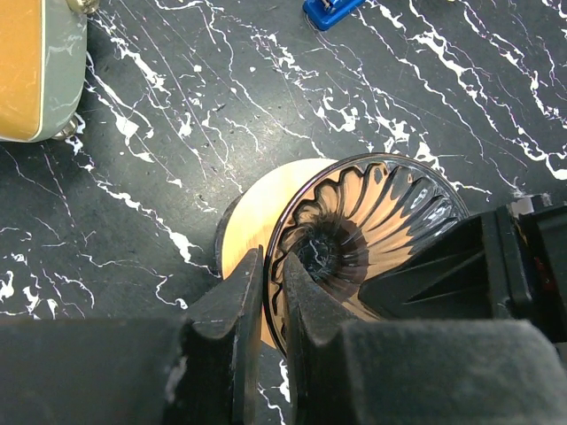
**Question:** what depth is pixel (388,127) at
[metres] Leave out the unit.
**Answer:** 0.340

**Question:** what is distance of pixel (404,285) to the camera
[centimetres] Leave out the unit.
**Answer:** 17.0

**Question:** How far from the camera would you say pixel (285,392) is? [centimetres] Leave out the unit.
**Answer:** 30.9

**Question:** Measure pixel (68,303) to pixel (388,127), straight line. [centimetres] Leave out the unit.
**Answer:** 32.5

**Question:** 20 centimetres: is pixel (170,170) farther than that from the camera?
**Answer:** Yes.

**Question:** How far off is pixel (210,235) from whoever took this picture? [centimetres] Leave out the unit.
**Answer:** 30.1

